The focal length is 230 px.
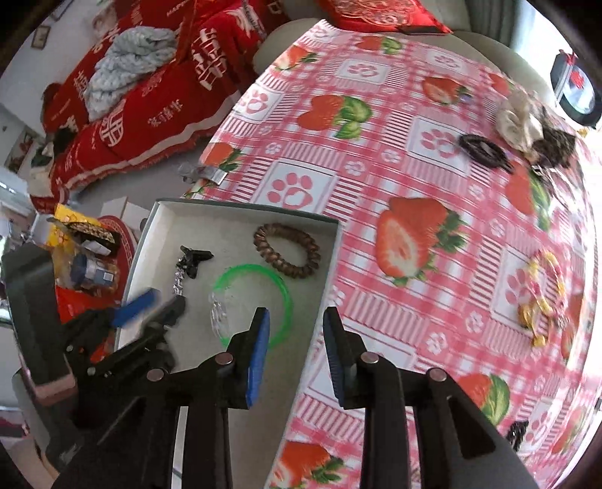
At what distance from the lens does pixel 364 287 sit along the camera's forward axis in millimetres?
184

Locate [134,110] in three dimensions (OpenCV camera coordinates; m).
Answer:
(-0.763, -0.700, 0.737)

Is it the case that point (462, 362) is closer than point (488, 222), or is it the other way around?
point (462, 362)

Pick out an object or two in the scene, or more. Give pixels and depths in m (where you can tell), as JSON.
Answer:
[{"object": "red embroidered cushion", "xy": [376, 14]}, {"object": "strawberry-and-paw-print tablecloth", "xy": [376, 158], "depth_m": 0.211}, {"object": "grey knitted throw", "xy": [127, 63]}]

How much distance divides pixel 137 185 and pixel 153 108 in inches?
22.57

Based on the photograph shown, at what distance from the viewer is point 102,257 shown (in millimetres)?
527

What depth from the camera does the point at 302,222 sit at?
0.186m

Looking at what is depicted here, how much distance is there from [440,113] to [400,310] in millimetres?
246

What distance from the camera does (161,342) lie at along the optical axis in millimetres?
136

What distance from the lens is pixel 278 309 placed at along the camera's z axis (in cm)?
19.2

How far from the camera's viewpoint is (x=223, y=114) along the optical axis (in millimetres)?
807

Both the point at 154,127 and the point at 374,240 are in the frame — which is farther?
the point at 154,127

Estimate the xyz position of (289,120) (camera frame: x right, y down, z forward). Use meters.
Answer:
(-0.006, -0.171, 0.254)

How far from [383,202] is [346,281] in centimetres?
8.1

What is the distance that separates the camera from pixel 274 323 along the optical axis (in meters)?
0.190

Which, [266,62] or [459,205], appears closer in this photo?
[459,205]

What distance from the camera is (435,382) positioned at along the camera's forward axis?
0.061m
